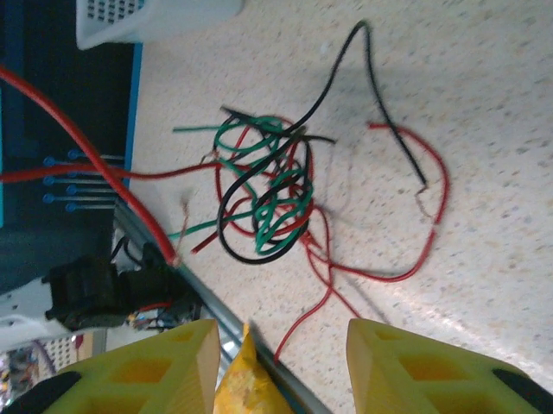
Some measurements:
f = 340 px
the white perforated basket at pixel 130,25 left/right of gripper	Left.
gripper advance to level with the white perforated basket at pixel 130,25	30.0 cm.
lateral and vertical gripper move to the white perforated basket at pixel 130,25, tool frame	Left: 14.6 cm, up: 9.0 cm.
